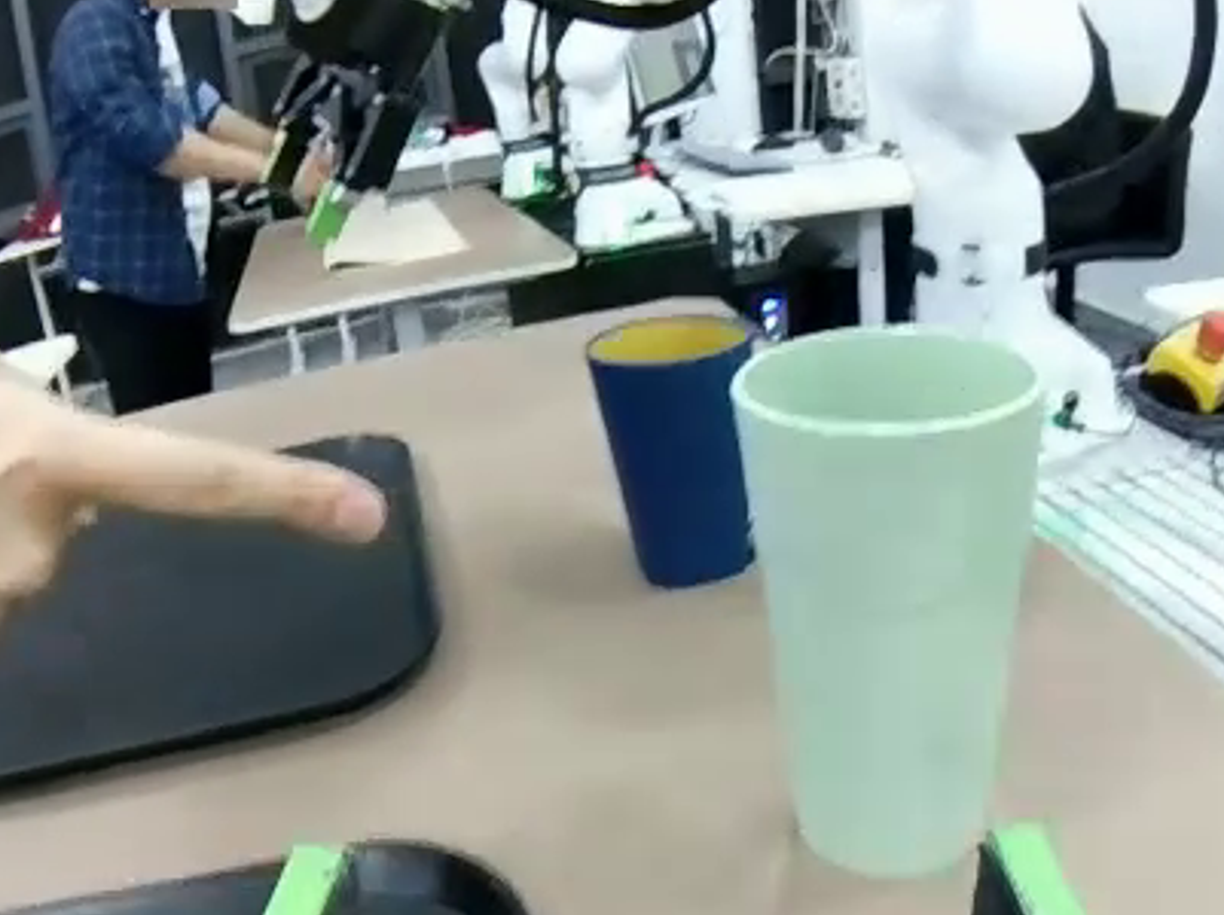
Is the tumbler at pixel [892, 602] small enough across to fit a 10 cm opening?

Yes

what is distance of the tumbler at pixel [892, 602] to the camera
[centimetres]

~29 cm

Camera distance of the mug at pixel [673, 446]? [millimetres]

~498 mm

